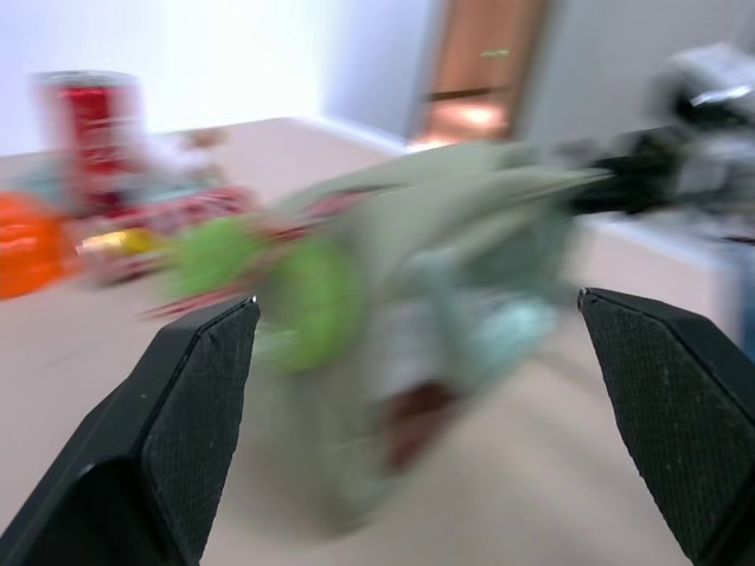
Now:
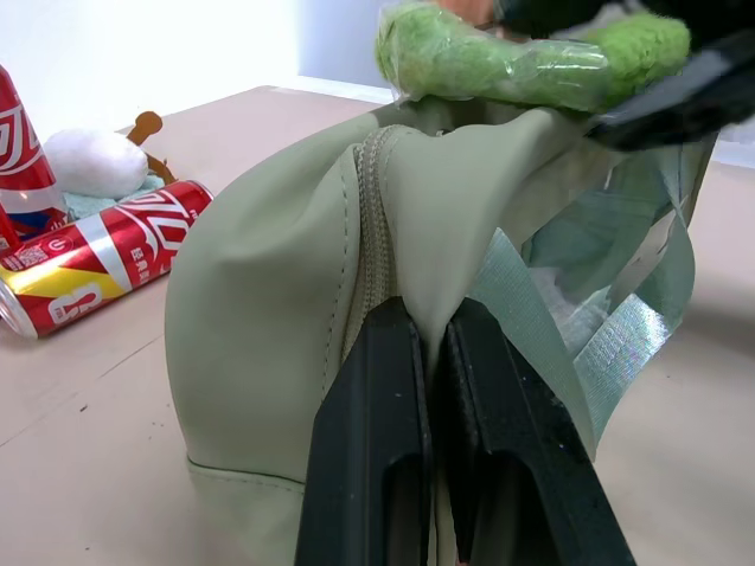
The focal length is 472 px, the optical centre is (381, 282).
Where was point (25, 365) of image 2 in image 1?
[100, 299]
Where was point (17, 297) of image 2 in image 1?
[110, 249]
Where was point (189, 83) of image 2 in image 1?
[227, 105]
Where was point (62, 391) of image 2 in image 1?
[129, 320]
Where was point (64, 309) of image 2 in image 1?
[137, 264]
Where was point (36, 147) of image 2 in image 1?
[131, 144]
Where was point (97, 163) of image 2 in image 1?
[162, 162]
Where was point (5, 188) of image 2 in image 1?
[104, 171]
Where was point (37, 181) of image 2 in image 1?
[126, 169]
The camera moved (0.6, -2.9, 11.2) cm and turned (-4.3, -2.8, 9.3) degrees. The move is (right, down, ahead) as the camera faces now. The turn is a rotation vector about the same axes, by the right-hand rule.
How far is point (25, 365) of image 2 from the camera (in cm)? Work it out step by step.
Same point in image 1: (100, 299)
Lens distortion: too large to triangulate
Depth ≈ 27.4 cm
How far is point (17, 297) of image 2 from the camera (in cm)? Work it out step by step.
Same point in image 1: (110, 249)
Lens distortion: too large to triangulate
Depth ≈ 25.7 cm
